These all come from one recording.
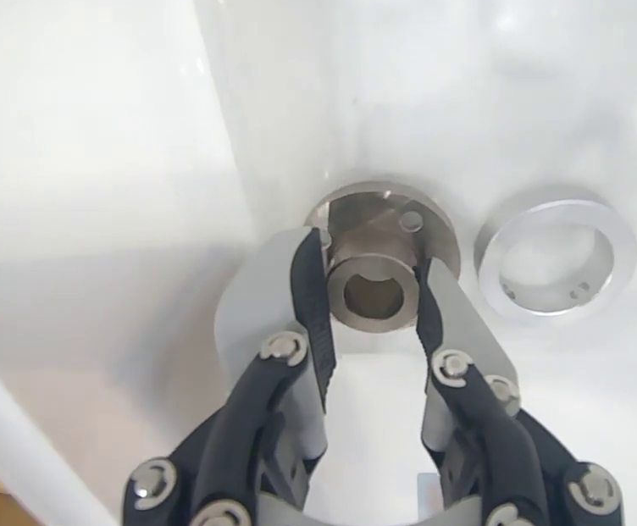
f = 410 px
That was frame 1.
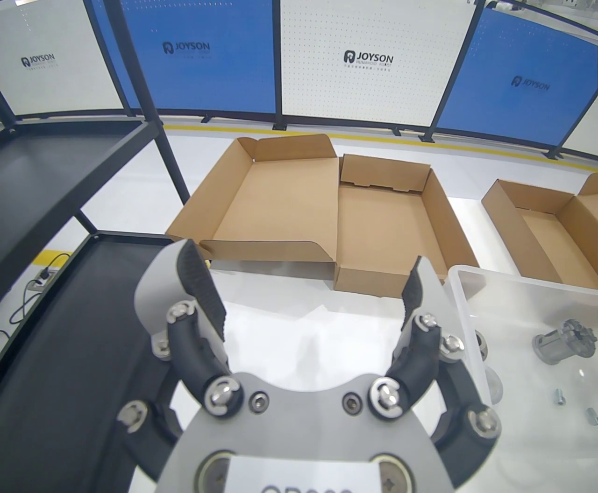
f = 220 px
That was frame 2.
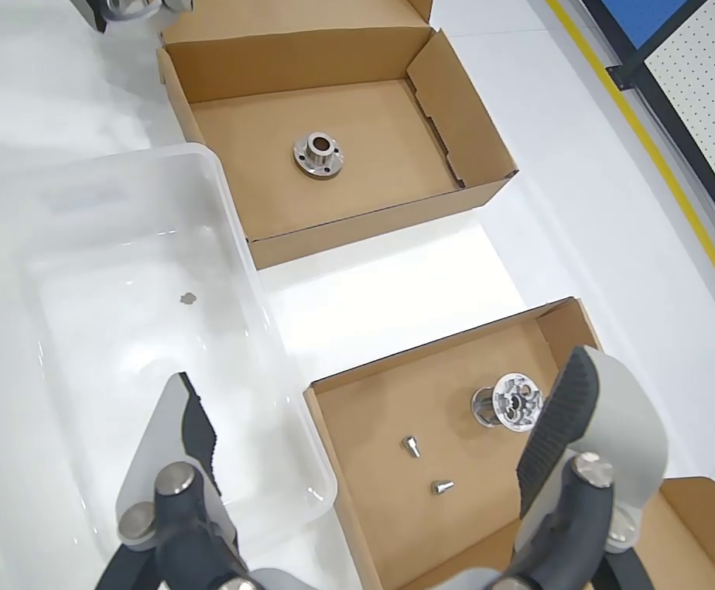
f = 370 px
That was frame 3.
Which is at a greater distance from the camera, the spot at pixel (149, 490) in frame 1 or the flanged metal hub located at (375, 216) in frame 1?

the flanged metal hub located at (375, 216) in frame 1

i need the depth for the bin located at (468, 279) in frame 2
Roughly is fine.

about 0.29 m

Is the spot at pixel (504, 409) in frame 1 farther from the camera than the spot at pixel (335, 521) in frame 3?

no

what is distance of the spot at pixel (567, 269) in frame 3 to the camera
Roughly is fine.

about 1.30 m

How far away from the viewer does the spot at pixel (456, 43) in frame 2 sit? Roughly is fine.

about 1.51 m

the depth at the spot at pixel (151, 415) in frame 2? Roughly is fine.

about 0.07 m

